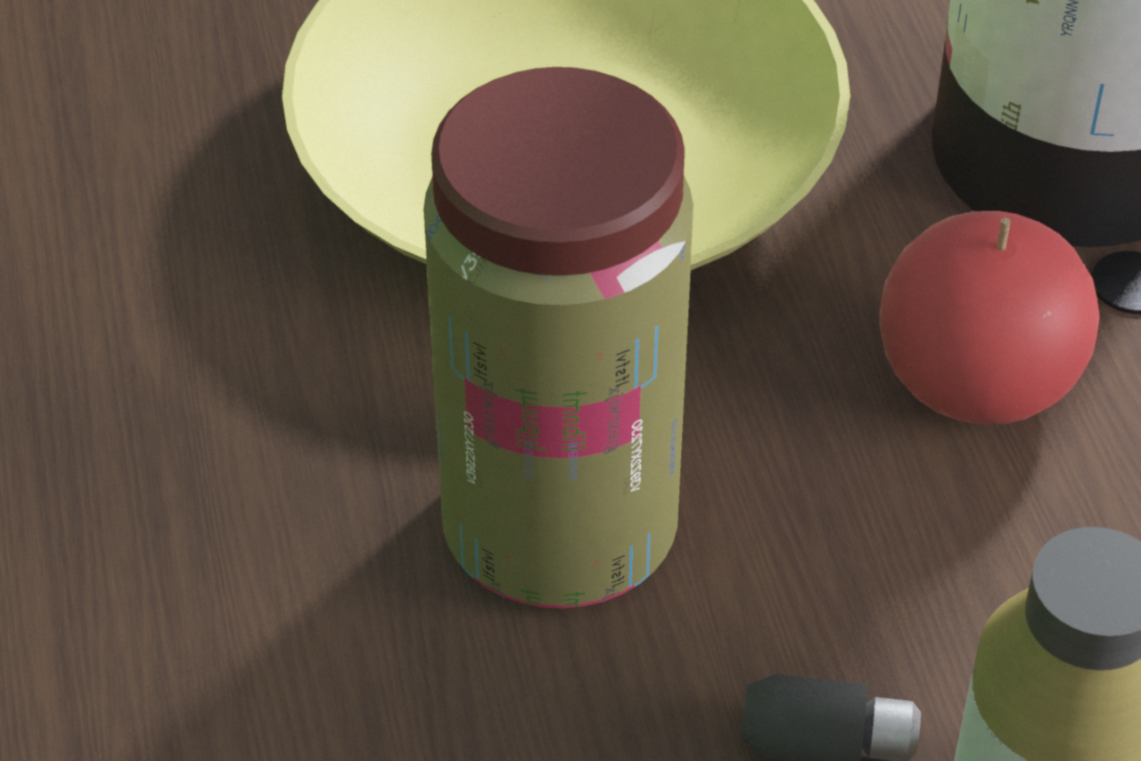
Comparing the jar at 559,331 with the point at 578,53, the nearer to the camera is the jar at 559,331.
The plug at 826,721 appears at a camera distance of 63.4cm.
Looking through the camera, the point at 1041,336 is about 68.6cm away.
From the lens, the point at 390,627 is about 67.7cm away.
The distance between the camera and the point at 645,748 comes out to 65.2cm.
The depth of the point at 1108,13 is 70.4cm.
The range from the camera to the point at 862,625 is 67.8cm.
